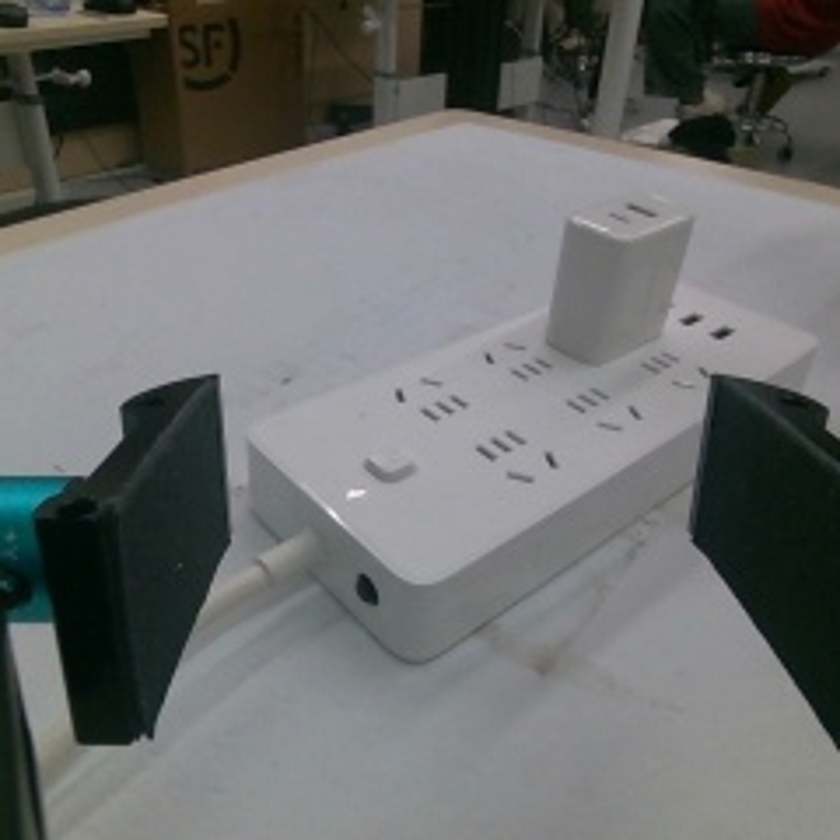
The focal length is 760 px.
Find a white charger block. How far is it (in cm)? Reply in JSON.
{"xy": [624, 243], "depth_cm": 24.8}
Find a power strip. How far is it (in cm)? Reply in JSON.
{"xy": [460, 470], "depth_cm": 22.3}
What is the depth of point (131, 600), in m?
0.08
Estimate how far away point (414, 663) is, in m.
0.20
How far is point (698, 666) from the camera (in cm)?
20.4
